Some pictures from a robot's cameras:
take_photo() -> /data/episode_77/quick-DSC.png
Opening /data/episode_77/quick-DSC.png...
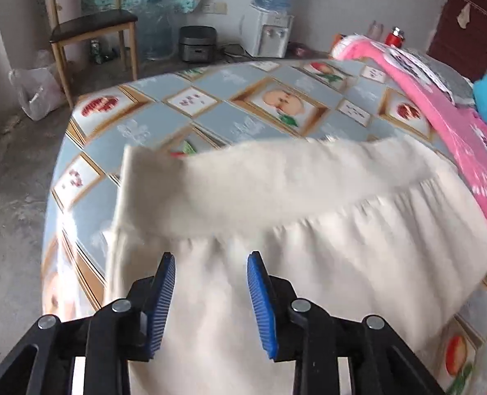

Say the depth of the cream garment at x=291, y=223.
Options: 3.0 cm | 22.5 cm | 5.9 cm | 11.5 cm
22.5 cm
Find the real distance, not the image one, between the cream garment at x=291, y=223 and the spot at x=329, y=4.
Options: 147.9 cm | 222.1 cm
222.1 cm
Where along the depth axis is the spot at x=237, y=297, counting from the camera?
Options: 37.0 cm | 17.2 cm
17.2 cm
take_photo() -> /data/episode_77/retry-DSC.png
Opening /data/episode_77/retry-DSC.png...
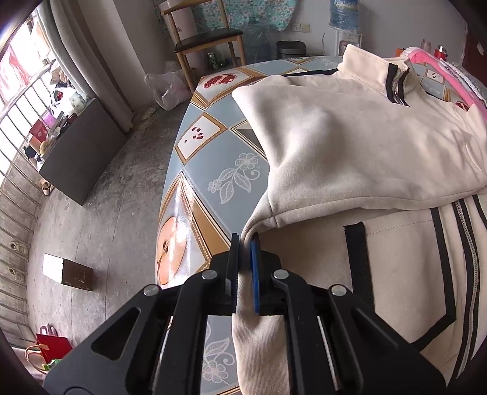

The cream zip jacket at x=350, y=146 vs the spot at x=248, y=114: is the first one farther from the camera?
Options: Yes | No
No
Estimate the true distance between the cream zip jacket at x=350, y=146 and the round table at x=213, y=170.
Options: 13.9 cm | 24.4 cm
13.9 cm
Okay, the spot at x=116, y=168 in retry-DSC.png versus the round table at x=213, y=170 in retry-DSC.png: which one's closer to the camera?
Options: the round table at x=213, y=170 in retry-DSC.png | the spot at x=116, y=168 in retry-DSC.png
the round table at x=213, y=170 in retry-DSC.png
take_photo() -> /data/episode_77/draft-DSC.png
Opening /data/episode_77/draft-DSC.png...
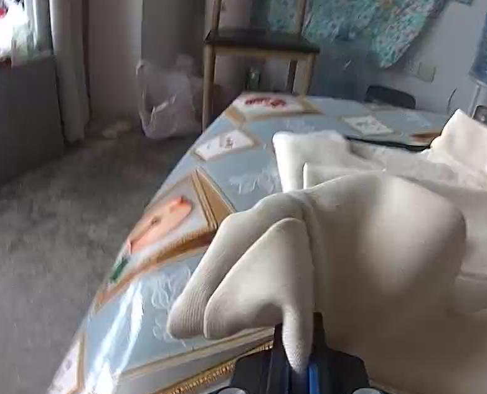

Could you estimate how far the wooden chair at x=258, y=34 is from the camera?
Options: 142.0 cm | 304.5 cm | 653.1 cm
142.0 cm
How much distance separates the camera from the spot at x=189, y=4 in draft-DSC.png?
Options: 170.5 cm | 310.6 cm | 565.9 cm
170.5 cm
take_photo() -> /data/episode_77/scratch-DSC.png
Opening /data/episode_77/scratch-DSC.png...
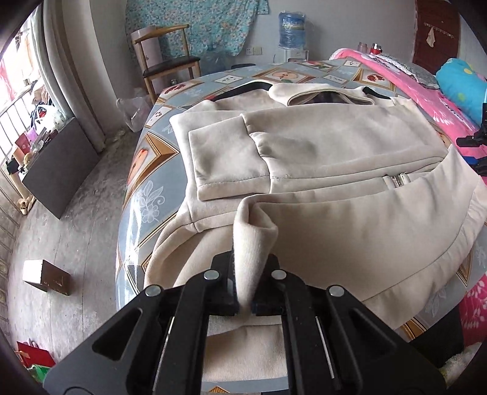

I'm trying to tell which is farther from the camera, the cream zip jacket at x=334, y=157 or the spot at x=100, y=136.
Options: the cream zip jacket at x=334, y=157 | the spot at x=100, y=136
the spot at x=100, y=136
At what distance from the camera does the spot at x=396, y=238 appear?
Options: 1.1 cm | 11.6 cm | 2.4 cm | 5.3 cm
11.6 cm
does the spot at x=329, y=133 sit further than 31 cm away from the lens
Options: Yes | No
No
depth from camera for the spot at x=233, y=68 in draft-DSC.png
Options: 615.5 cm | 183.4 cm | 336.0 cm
183.4 cm
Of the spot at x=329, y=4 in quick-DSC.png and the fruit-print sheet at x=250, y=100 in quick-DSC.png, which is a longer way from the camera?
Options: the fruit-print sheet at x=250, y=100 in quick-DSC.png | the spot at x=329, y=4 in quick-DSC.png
the spot at x=329, y=4 in quick-DSC.png
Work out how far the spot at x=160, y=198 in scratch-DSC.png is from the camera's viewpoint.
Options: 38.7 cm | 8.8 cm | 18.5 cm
18.5 cm
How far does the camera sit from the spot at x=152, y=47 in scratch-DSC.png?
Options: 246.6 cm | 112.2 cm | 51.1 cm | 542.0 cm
112.2 cm
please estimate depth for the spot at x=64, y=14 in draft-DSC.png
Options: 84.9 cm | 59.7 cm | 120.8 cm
120.8 cm
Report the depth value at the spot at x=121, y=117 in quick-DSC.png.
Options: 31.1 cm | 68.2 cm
31.1 cm
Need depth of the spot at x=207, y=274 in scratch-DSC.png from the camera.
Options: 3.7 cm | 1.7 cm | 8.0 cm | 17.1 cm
8.0 cm
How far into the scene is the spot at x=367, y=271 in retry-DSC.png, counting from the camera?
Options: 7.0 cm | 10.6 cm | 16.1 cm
10.6 cm
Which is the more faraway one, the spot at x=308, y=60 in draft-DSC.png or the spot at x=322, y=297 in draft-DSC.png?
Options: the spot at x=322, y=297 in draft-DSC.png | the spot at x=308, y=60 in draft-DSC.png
the spot at x=308, y=60 in draft-DSC.png
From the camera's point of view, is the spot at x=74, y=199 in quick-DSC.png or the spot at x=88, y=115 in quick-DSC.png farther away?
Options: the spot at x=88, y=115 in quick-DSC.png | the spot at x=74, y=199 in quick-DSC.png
the spot at x=88, y=115 in quick-DSC.png
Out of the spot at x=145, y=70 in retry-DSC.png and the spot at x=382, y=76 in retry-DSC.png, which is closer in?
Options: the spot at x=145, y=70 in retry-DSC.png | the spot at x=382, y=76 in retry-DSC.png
the spot at x=382, y=76 in retry-DSC.png
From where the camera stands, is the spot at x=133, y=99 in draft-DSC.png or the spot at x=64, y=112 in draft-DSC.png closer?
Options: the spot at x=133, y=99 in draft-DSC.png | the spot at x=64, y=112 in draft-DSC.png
the spot at x=64, y=112 in draft-DSC.png
